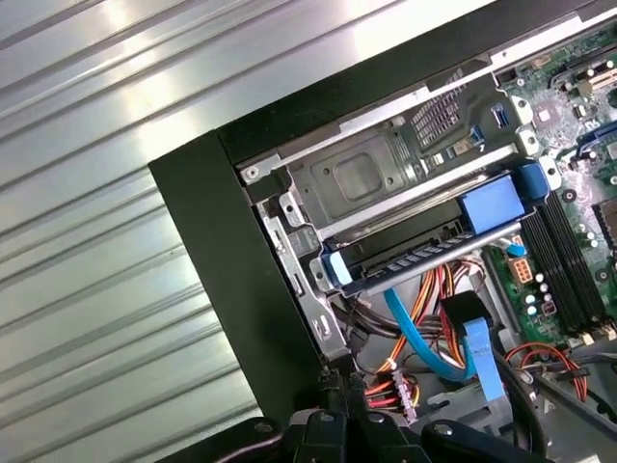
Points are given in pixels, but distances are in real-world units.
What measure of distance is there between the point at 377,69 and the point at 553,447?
0.256m

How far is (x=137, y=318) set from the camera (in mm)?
351

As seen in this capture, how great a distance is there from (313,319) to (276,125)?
90mm

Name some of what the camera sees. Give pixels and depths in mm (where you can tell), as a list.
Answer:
- metal drive cage [367,178]: 341 mm
- disk [424,254]: 195 mm
- flat blue data cable [411,335]

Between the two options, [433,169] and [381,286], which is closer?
[381,286]

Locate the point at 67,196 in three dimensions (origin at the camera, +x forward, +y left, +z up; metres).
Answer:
(0.348, 0.222, 0.037)

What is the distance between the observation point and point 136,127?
0.346 metres

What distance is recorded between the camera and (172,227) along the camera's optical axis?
1.143ft

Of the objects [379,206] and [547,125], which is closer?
[379,206]

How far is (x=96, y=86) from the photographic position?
0.344 meters

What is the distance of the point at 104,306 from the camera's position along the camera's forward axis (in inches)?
13.79

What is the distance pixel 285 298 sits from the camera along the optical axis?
0.573 feet

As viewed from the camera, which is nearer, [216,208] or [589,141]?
[216,208]

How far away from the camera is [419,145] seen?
321 millimetres

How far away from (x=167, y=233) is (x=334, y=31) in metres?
0.237

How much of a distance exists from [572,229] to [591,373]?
0.437ft

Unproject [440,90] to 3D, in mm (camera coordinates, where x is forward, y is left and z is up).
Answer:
(176, -61, 68)

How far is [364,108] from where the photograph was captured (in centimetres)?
17.2
